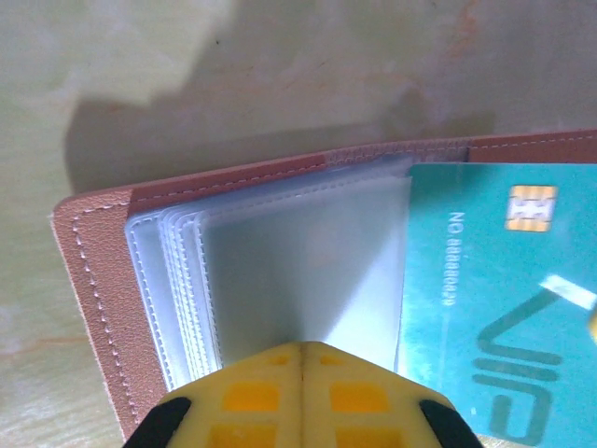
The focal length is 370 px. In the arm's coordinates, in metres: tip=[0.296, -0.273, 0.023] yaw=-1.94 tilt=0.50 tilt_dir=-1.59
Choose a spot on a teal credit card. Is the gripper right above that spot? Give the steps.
Teal credit card: pixel (494, 280)
Where the gripper would land: (302, 338)
Error right in the image ≈ 0.042 m
Error up in the image ≈ 0.017 m
Image right, in the arm's axes = (cos(yaw), sin(yaw)) = (cos(-1.94), sin(-1.94)) = (-0.361, -0.933)
Image up, in the arm's axes = (-sin(yaw), cos(yaw)) = (0.933, -0.361)
Move = error right * image right + error up * image up = 0.042 * (-0.361, -0.933) + 0.017 * (0.933, -0.361) = (0.001, -0.045) m
Goal = tip + move = (0.296, -0.273) + (0.001, -0.045) = (0.297, -0.318) m
Distance to move = sqrt(0.001^2 + (-0.045)^2) = 0.045 m
Lined up (within 0.02 m)? 0.045 >= 0.02, so no
